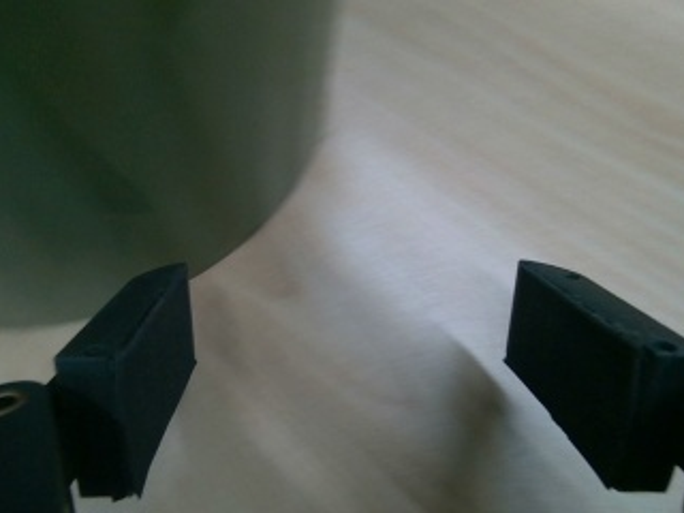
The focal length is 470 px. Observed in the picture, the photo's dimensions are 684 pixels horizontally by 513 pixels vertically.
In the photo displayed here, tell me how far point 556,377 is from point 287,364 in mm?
59

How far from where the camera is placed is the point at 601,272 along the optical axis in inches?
5.04

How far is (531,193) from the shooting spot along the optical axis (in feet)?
0.46

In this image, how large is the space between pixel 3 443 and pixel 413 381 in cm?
8.4

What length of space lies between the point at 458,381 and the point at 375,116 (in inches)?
3.46

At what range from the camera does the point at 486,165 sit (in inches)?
5.70

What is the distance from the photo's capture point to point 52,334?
0.324 ft

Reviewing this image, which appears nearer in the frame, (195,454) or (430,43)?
(195,454)

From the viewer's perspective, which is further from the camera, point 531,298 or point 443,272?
point 443,272

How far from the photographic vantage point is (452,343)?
116mm

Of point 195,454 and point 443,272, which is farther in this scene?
point 443,272

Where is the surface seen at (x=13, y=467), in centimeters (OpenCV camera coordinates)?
(-3.3, 2.1, 4.4)

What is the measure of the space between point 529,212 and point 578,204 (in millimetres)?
15

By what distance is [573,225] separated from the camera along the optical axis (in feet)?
0.44

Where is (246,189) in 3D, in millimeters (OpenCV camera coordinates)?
(-24, -17, 118)

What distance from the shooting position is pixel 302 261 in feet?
0.41

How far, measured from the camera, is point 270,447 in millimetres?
102

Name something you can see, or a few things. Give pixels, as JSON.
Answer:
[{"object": "pot wall", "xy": [73, 140]}]
